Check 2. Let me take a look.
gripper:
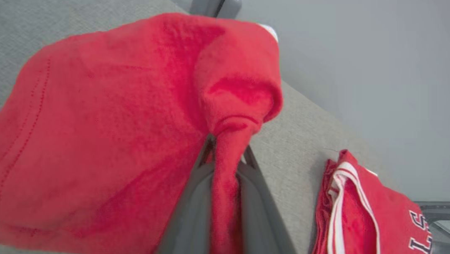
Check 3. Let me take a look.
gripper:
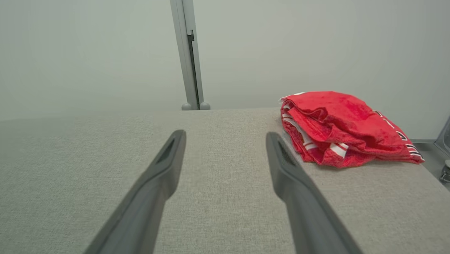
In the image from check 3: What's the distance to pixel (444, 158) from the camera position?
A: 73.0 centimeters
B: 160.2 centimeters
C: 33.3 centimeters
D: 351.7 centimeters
A
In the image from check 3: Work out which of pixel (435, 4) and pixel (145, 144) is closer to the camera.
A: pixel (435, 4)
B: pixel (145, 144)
B
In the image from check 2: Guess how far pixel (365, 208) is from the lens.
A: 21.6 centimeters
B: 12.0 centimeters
A
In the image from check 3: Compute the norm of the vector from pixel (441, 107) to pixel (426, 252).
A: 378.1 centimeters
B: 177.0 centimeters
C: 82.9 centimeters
C
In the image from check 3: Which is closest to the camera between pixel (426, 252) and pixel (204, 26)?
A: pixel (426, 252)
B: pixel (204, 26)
A
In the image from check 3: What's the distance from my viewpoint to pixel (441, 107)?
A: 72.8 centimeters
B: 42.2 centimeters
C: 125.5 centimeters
A
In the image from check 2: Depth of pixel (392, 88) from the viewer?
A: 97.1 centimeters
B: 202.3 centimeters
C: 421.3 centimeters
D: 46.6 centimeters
D
